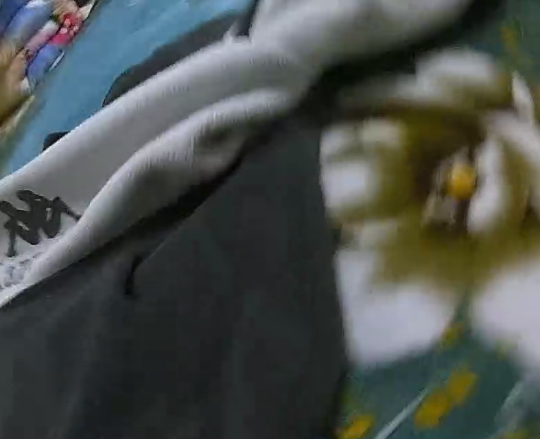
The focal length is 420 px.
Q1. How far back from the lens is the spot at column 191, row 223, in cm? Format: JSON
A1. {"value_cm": 19}

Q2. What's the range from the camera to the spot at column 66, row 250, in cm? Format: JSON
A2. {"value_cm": 22}

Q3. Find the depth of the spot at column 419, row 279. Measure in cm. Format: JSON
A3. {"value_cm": 14}

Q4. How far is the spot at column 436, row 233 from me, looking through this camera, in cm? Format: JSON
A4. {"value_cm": 15}

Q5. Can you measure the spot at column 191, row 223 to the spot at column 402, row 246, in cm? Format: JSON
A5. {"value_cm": 10}

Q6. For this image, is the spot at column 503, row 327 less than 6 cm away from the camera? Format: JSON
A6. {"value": false}

